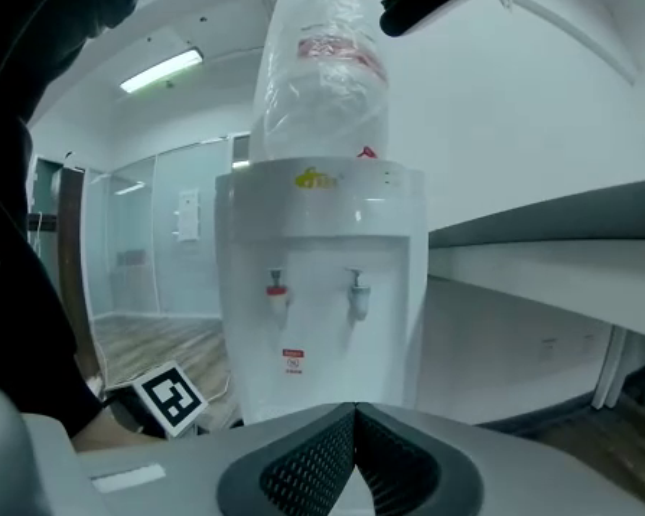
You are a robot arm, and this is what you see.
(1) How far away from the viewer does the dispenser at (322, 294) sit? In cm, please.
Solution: 29.6
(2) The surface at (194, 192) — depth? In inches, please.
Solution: 109.8
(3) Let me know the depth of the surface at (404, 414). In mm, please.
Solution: 81
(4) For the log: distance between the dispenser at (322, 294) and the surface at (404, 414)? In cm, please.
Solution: 22.0
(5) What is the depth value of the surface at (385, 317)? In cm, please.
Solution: 28.4
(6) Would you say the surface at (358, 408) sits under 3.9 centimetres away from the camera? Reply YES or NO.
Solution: NO.
